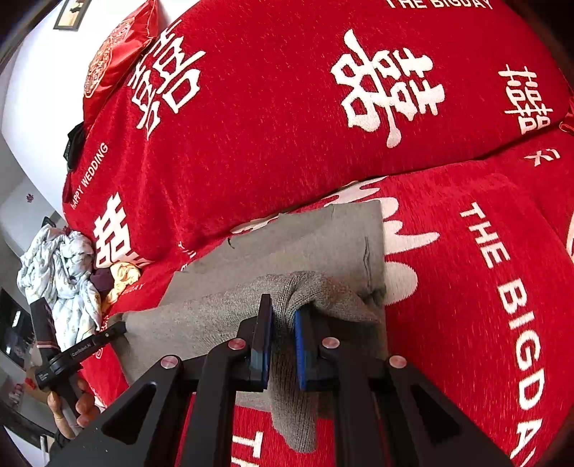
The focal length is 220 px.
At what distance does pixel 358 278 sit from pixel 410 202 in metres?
0.151

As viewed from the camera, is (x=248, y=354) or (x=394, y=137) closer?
(x=248, y=354)

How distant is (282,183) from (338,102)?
0.167 metres

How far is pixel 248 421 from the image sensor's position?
17.3cm

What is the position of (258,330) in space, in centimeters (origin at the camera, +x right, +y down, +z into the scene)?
(-0.9, 3.4, 8.5)

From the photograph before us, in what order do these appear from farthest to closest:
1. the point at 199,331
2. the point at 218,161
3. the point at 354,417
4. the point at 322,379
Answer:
1. the point at 218,161
2. the point at 199,331
3. the point at 322,379
4. the point at 354,417

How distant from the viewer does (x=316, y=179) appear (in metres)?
0.357

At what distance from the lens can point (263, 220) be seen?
456 millimetres

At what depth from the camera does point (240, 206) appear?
415mm

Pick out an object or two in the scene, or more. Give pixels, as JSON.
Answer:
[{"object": "small red embroidered cushion", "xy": [114, 60]}]

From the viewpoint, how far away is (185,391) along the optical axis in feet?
0.195

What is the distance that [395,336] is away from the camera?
0.163 meters

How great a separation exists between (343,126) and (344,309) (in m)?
0.286

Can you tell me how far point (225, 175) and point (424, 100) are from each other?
1.217 ft

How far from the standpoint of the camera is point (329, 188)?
37.6cm

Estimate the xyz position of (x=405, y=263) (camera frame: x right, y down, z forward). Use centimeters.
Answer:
(13.3, 1.9, 20.9)

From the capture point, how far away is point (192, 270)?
45.4 cm

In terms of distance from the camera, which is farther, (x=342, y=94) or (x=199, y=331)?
(x=342, y=94)
